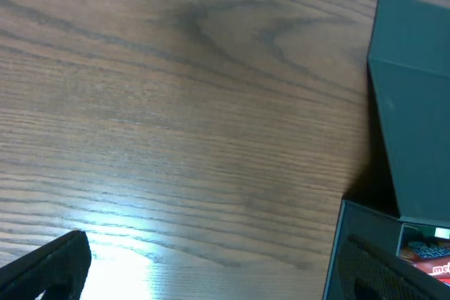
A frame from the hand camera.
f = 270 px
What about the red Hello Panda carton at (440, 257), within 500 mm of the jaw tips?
Yes
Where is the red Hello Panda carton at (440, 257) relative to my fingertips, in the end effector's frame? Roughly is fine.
Right 229 mm, down 142 mm, forward 124 mm
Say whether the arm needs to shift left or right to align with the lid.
Right
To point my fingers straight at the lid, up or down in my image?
Up
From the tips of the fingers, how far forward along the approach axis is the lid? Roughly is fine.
261 mm
